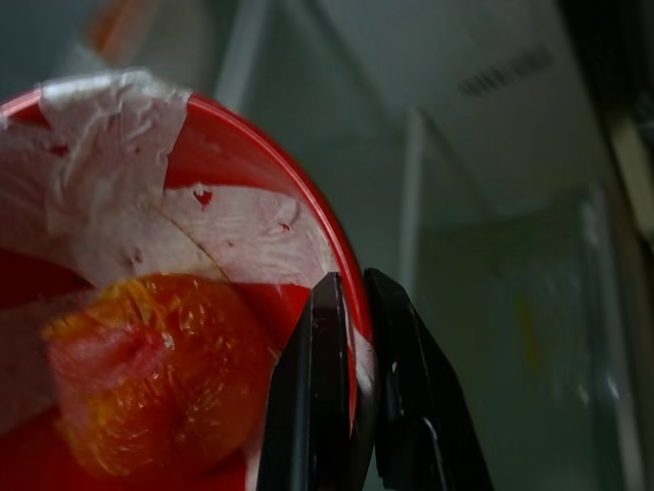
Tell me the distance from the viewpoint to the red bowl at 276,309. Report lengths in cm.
Roughly 13.7 cm
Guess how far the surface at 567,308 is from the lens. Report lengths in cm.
Roughly 46.1 cm
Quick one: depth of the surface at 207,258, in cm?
Roughly 14.0 cm
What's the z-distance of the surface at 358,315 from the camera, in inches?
Roughly 3.1 in
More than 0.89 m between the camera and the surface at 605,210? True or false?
False
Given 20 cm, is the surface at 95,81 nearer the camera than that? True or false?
True
